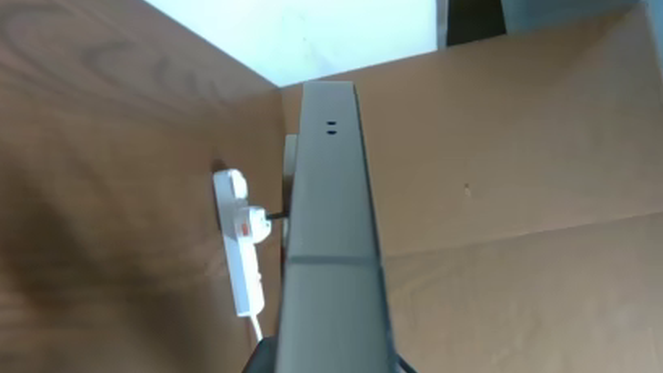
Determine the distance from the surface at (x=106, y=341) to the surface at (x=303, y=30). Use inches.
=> 23 inches
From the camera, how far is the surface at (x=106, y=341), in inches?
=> 18 inches
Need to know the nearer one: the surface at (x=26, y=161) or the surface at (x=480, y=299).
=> The surface at (x=26, y=161)
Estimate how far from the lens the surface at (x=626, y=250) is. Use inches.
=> 40 inches
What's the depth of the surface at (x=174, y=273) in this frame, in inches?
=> 24 inches
